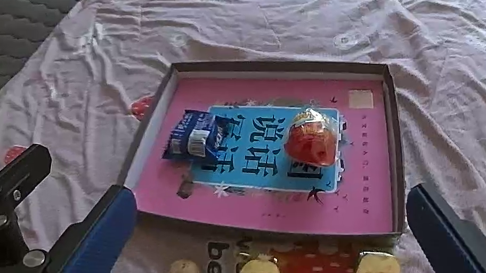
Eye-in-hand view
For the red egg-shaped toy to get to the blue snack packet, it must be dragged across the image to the left.
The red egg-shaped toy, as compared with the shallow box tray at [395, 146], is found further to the left in the image.
